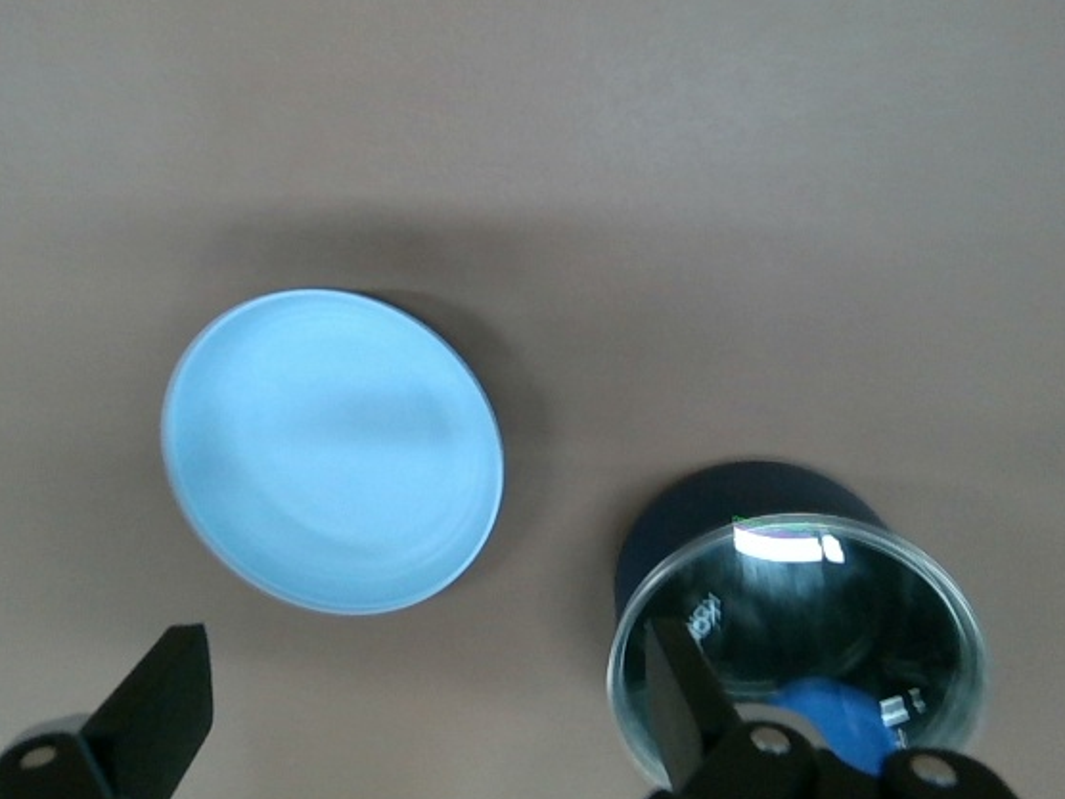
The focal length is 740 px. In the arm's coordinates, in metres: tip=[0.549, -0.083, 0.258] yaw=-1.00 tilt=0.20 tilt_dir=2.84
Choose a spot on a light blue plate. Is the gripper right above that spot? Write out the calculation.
Light blue plate: pixel (334, 447)
Where the gripper would land: (525, 359)
Offset right in the picture: about -0.114 m
Offset up in the picture: about -0.057 m
Picture right, in the arm's axes = (cos(yaw), sin(yaw)) = (cos(-1.00), sin(-1.00)) = (0.540, -0.841)
Picture up, in the arm's axes = (-sin(yaw), cos(yaw)) = (0.841, 0.540)
Move = offset right * picture right + offset up * picture up = -0.114 * (0.540, -0.841) + (-0.057) * (0.841, 0.540) = (-0.109, 0.065) m
Goal = tip + move = (0.549, -0.083) + (-0.109, 0.065) = (0.440, -0.018) m
Length of the move = sqrt((-0.109)^2 + 0.065^2) = 0.127 m
Lined up (within 0.02 m)? 0.127 >= 0.02, so no
